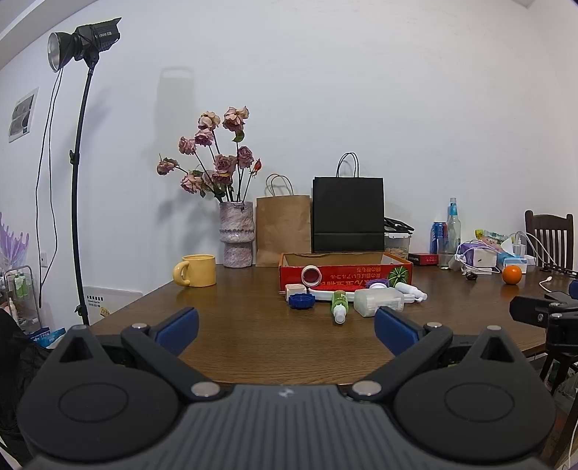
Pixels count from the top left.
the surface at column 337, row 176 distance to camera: 106.4 centimeters.
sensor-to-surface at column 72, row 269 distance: 116.7 centimeters.
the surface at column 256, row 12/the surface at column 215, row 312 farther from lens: The surface at column 256, row 12.
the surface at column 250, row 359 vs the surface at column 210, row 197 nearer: The surface at column 250, row 359.
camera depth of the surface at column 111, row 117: 110.5 centimeters.
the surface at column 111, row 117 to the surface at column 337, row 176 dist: 116.0 centimeters.
